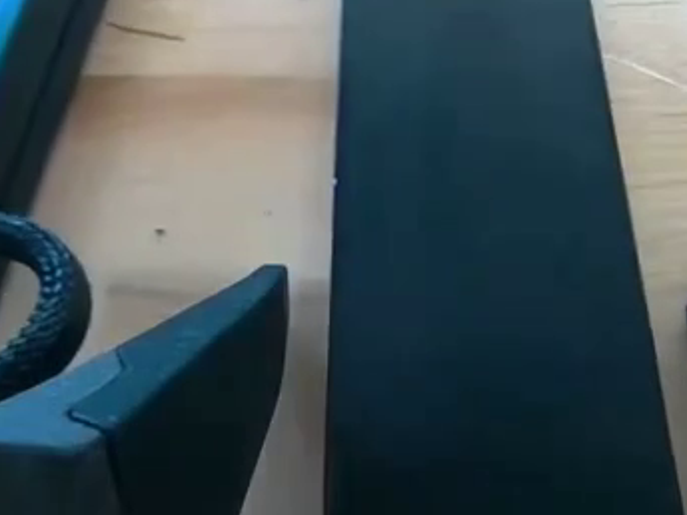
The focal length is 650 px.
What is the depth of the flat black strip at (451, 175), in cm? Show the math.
Actual size ≈ 4.7 cm
Opposite edges: (336, 175), (622, 175)
Size in the image = 622 - 336 = 286 px
Depth = focal length × actual size / size in the image = 650 × 4.7 / 286 = 10.7 cm
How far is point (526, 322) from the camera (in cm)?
9.8
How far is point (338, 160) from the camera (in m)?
0.110
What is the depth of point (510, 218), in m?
0.105
